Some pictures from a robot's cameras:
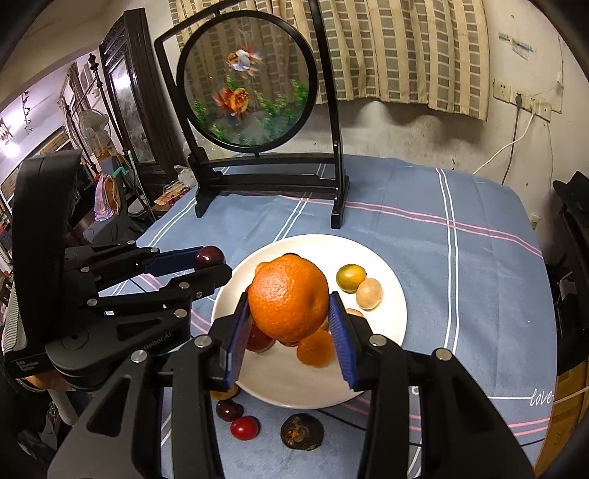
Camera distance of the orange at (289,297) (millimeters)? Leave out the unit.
96
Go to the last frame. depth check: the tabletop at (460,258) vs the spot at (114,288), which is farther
spot at (114,288)
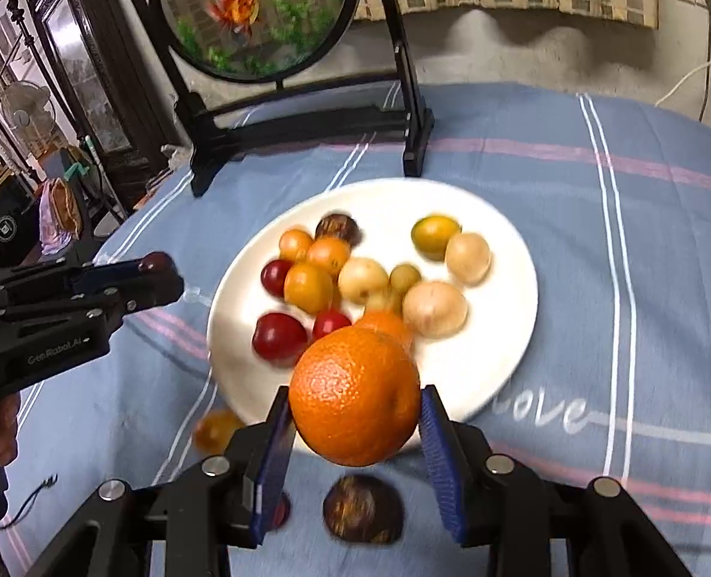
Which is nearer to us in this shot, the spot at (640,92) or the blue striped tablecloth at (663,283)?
blue striped tablecloth at (663,283)
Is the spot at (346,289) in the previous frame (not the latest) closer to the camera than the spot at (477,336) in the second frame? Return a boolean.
false
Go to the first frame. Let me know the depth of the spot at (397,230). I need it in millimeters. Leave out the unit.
360
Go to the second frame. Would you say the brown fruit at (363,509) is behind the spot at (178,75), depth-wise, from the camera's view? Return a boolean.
false
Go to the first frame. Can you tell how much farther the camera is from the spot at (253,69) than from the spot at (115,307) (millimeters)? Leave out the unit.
215
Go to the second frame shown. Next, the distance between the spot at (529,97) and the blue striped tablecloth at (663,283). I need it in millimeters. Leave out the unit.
349
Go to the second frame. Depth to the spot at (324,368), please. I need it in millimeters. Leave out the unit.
101
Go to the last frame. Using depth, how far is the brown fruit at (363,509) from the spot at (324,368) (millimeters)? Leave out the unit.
124
